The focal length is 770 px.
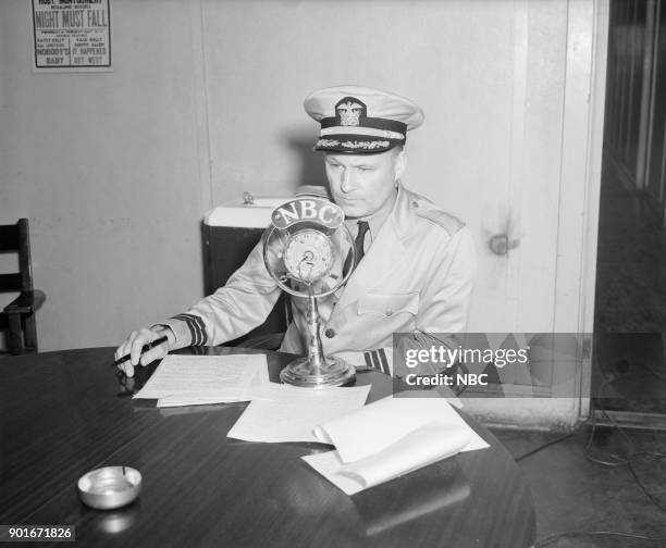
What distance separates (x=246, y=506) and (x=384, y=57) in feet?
7.32

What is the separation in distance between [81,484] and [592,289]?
7.92 feet

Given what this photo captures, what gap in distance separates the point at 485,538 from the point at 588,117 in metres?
2.23

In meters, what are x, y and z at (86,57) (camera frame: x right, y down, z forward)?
(-1.03, -0.90, 3.19)

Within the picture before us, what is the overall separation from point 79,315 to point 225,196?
887 mm

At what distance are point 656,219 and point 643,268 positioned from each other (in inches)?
69.3

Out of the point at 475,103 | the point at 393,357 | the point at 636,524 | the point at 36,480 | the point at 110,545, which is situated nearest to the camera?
the point at 110,545

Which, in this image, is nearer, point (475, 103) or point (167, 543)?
point (167, 543)

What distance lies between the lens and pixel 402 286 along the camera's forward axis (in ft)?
6.87

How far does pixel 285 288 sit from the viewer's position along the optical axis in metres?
1.72

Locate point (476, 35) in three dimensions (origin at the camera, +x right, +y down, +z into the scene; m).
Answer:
(0.55, -0.91, 2.93)

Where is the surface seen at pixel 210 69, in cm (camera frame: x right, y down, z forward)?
(-50, -84, 313)

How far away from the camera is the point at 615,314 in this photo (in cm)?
488

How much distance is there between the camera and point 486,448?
1.31m

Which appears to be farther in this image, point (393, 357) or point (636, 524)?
point (636, 524)

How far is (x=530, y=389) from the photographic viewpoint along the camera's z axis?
326 cm

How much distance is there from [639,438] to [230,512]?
2.49m

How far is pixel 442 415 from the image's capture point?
136 cm

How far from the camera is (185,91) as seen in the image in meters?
3.16

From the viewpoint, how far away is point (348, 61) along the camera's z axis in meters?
3.02

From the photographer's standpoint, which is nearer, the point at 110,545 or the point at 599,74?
the point at 110,545

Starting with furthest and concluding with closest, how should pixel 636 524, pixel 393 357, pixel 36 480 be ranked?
pixel 636 524 → pixel 393 357 → pixel 36 480

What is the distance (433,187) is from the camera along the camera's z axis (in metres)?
3.09
